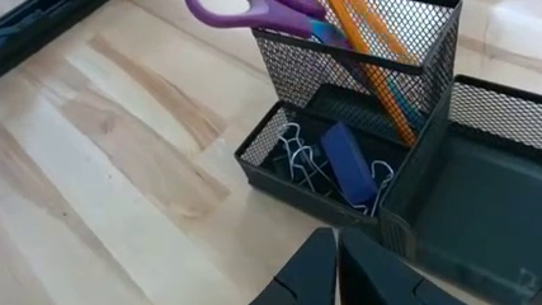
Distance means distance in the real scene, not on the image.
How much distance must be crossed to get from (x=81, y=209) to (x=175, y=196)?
7.8 centimetres

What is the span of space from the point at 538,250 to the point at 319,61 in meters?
0.166

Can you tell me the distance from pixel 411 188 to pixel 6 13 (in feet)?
1.674

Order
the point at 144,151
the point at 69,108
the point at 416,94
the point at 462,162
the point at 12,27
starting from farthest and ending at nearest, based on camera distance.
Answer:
the point at 12,27 → the point at 69,108 → the point at 144,151 → the point at 462,162 → the point at 416,94

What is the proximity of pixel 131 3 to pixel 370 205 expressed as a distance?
0.382 metres

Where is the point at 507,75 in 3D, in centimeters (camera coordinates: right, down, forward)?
(17.6, -5.7, 29.6)

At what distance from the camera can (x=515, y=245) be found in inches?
8.69

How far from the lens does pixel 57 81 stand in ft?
1.434

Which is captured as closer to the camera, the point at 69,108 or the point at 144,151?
the point at 144,151

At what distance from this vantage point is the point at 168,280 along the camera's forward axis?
0.269 meters

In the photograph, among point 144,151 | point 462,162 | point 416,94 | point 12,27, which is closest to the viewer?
point 416,94

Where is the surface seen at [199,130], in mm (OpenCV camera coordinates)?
(-57, -18, 347)

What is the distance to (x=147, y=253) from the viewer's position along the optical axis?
0.940 feet

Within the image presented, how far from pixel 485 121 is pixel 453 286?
0.353ft

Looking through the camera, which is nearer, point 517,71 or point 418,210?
point 418,210

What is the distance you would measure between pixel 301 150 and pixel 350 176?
0.144ft

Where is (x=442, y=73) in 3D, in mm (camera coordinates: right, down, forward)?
(96, -44, 226)

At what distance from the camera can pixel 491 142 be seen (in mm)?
260

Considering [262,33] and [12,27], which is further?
[12,27]

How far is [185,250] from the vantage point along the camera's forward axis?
28.0 centimetres

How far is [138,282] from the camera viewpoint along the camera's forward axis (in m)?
0.274

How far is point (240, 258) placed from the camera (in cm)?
26.5

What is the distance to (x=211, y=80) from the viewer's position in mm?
382
